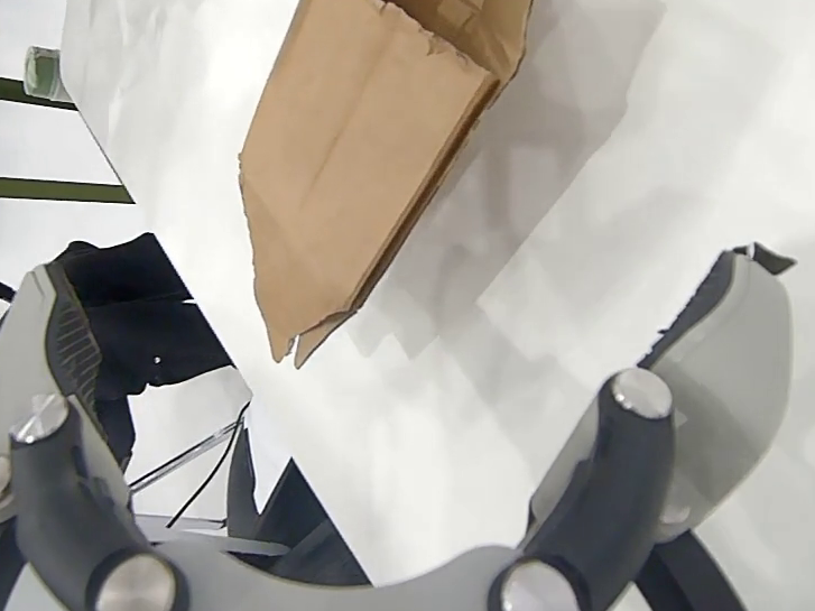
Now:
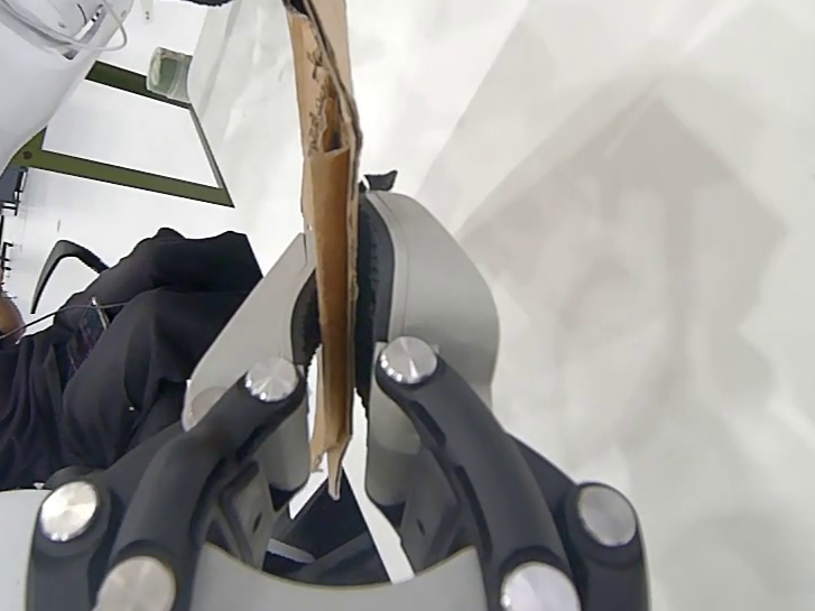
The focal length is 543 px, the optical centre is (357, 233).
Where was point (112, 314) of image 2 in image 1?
hidden
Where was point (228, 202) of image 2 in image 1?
[129, 199]
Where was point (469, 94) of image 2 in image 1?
hidden
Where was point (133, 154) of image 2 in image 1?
[40, 177]
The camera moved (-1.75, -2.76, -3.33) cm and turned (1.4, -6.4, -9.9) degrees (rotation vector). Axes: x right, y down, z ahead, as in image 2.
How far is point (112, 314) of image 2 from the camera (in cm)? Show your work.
In image 1: hidden, so can't triangulate
Depth ≈ 94.3 cm
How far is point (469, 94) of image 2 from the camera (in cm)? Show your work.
In image 1: hidden, so can't triangulate
Depth ≈ 27.6 cm
